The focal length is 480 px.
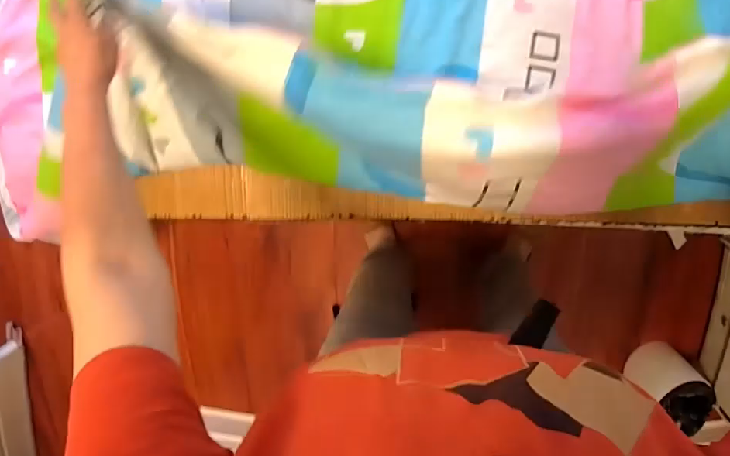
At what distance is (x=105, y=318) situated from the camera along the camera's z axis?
272 mm

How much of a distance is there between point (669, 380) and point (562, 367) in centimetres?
111.5

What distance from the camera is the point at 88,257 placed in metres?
0.290

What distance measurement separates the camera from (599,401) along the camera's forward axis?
27.0cm

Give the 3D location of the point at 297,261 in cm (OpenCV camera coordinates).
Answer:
(-18.3, 9.0, 128.5)

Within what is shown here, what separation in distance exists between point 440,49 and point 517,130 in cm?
28.5

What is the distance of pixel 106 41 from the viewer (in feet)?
1.353

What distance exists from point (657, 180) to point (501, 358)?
55.5cm

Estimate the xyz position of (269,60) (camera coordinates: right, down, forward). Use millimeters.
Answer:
(-99, -173, 466)

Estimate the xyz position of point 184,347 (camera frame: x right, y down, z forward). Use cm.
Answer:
(-57.7, 37.6, 141.5)

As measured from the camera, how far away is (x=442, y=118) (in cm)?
48.9

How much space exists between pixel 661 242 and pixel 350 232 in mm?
862

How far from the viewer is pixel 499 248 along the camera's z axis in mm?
1210

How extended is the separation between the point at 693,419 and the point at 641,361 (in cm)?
24.2

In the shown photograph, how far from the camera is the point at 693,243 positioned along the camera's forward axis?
3.761 feet

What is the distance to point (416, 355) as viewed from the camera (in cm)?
32.3

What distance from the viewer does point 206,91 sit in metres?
0.698
